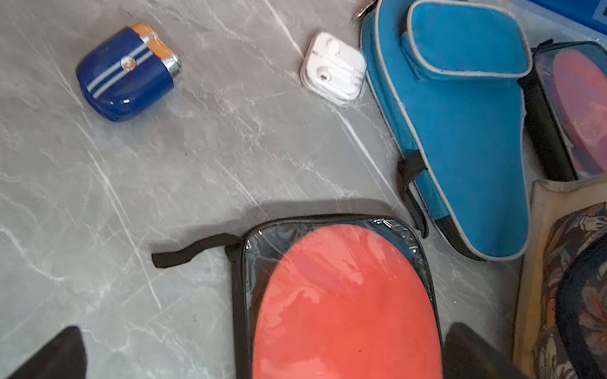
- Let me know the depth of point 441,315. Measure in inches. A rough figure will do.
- 14 inches.
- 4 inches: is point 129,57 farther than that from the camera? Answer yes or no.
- Yes.
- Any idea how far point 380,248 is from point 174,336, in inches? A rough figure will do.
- 7 inches.
